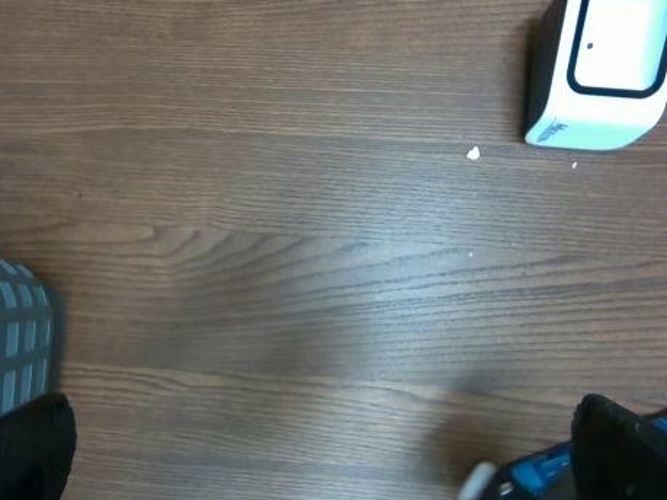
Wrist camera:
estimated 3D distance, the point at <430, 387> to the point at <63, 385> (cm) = 32.0
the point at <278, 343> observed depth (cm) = 40.7
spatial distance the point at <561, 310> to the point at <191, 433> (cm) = 33.7
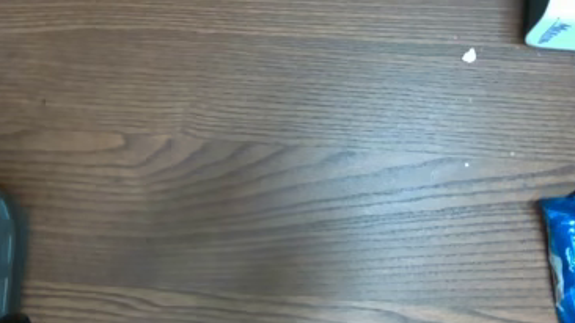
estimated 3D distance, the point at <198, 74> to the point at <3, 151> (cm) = 17.3
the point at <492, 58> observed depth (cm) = 41.2
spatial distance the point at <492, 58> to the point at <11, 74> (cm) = 39.8
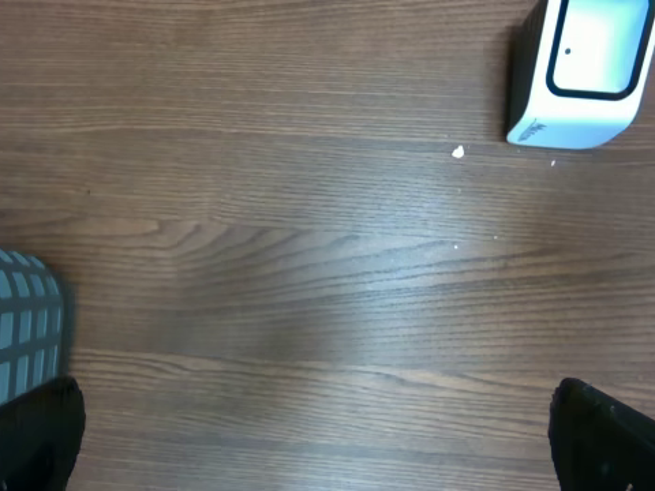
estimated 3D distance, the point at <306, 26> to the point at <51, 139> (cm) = 27.0
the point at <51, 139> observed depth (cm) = 41.5
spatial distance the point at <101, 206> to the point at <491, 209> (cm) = 36.7
